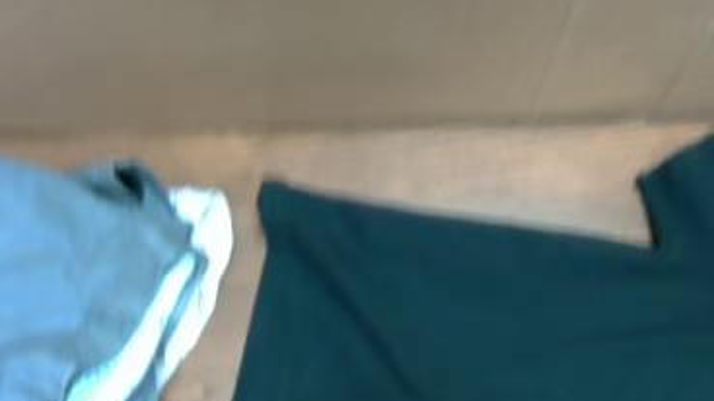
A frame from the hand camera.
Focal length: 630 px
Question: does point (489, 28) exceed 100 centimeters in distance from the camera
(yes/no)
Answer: no

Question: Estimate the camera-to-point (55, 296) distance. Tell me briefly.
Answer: It's about 49.6 centimeters away.

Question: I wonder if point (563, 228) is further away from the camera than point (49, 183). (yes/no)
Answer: yes

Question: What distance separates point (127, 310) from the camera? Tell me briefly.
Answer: I'd say 48.7 centimeters.

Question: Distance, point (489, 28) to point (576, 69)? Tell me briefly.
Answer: About 11.3 centimeters, straight-line.

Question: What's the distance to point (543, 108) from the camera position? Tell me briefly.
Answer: Estimated at 64.3 centimeters.

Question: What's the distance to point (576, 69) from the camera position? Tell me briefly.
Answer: 58.8 centimeters from the camera.

